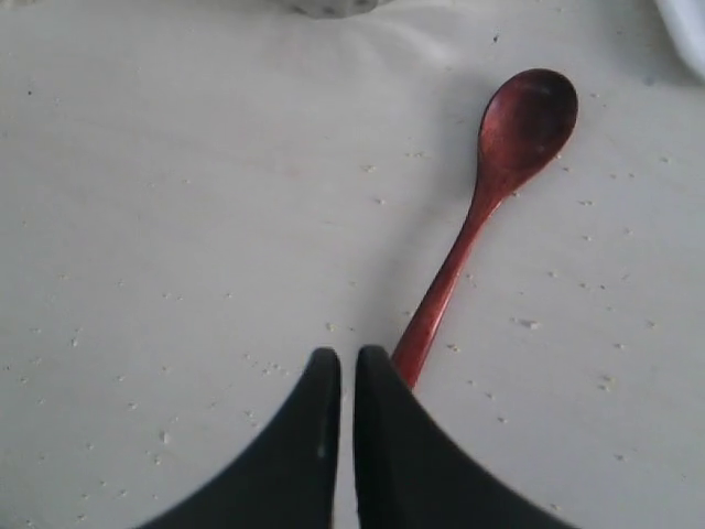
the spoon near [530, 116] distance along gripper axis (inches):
6.7
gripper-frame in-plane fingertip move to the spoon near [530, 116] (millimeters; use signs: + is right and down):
(+91, -36)
